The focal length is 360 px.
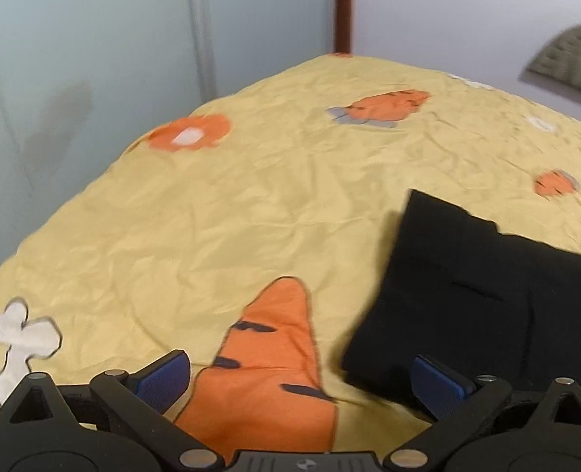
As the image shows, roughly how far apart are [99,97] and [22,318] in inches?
19.16

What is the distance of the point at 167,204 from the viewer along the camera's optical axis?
0.30 metres

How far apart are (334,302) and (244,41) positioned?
870mm

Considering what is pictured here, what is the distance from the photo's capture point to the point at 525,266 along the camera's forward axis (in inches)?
8.97

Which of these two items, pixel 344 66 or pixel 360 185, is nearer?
pixel 360 185

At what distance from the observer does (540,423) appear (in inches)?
2.27

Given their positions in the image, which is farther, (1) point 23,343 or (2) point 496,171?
(2) point 496,171

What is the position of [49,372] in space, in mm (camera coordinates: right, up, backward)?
(-152, -80, -175)

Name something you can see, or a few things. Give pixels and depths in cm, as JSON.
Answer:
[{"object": "black pants", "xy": [526, 304], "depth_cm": 20.4}, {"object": "yellow carrot-print bedsheet", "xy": [213, 236], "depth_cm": 26.7}]

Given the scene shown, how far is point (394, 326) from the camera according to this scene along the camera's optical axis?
19.5cm

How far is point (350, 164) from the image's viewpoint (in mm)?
347

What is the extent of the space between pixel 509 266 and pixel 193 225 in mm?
243

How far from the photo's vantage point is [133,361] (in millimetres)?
187

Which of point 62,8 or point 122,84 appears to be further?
point 122,84

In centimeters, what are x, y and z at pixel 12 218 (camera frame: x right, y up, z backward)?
(-45.7, 4.2, -46.0)

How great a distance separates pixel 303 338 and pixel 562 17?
1.43m

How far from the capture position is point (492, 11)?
0.98 meters

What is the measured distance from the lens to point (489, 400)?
2.94 inches
